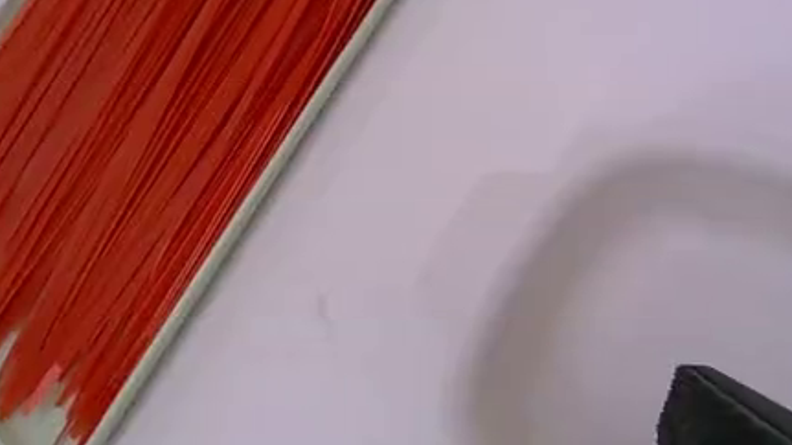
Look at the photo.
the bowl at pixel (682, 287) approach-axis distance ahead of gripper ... 0.133 m.
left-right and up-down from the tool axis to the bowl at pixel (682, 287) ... Right 0.125 m, down 0.079 m.
